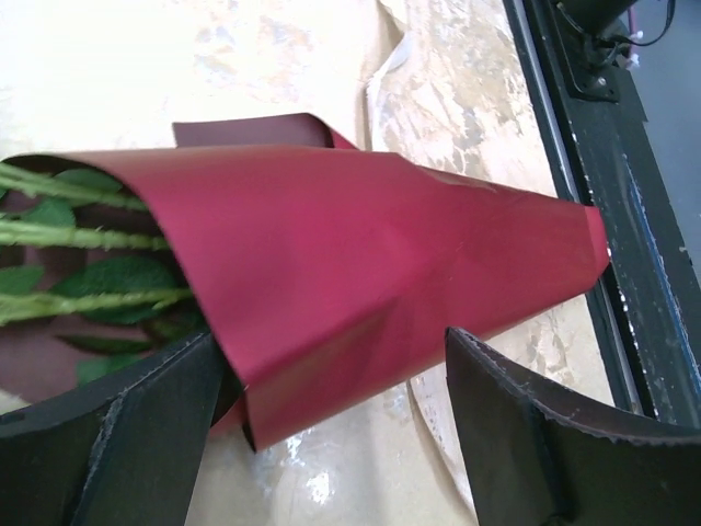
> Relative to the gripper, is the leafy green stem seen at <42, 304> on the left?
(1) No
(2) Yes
2
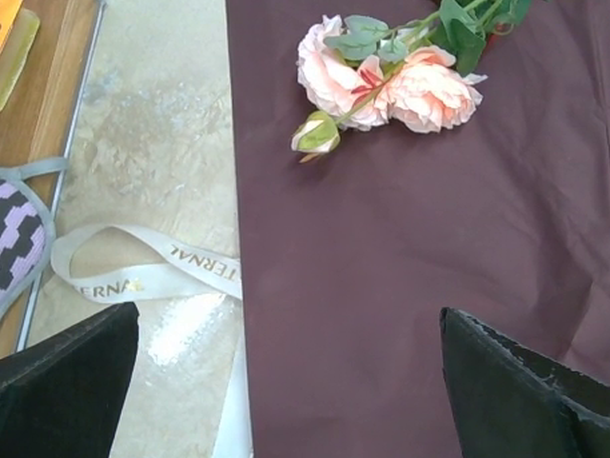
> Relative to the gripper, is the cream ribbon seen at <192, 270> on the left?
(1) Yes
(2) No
1
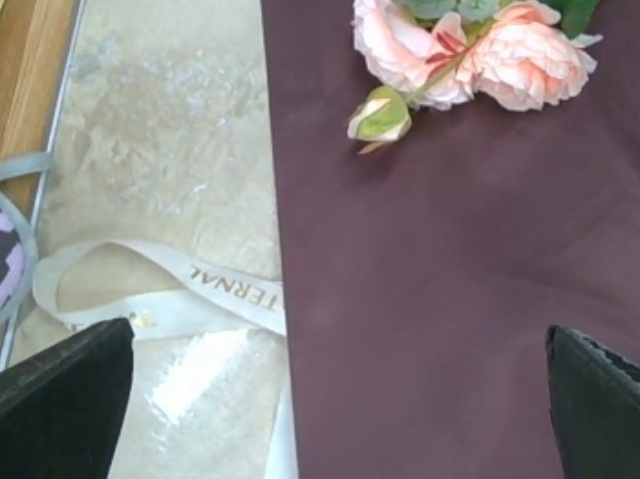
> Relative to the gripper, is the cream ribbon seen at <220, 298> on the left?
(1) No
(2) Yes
2
